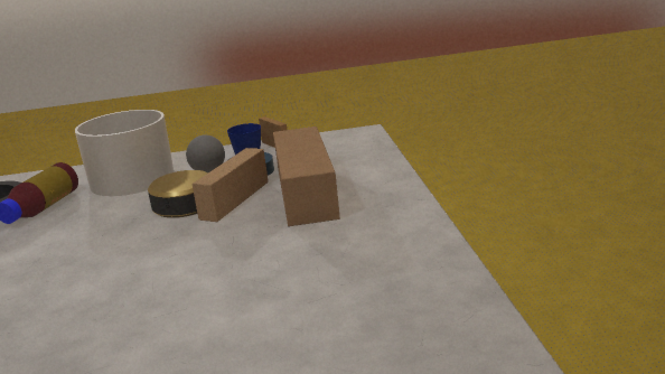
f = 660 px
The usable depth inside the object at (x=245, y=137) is 35 mm.
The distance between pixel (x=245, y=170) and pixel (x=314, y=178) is 136 mm.
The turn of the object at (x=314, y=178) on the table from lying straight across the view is 82 deg.
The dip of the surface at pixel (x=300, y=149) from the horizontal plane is 0 deg.
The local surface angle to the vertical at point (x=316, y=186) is 0 deg.
